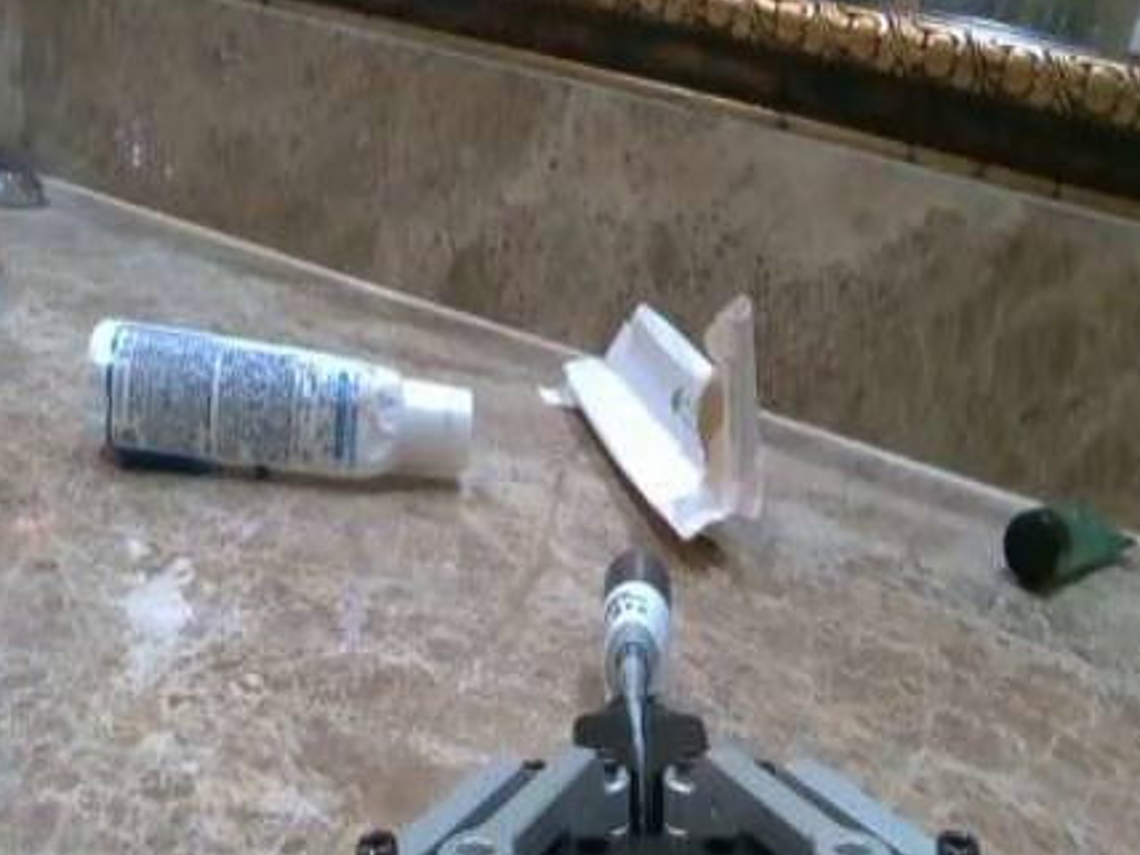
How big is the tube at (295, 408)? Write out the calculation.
Actual size: about 13.8 cm
Edges: (92, 387), (473, 427)
Size in pixels = sqrt((473 - 92)^2 + (427 - 387)^2) = 383 px
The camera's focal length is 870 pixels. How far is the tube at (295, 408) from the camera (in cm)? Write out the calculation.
Distance = focal length * actual size / size in pixels = 870 * 13.8 / 383 = 31.3 cm
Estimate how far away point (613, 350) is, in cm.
47.2
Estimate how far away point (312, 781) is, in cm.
21.5
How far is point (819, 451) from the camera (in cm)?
48.5
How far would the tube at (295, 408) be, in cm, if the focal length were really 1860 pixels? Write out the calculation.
Distance = focal length * actual size / size in pixels = 1860 * 13.8 / 383 = 67.0 cm
